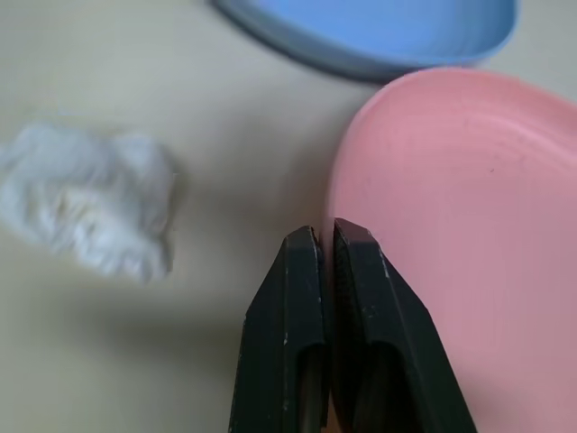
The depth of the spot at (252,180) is 13.2 cm.
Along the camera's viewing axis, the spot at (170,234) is 11.3 cm out.
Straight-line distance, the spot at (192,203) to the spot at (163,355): 4.8 cm.
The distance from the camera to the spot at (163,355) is 9.9 cm.
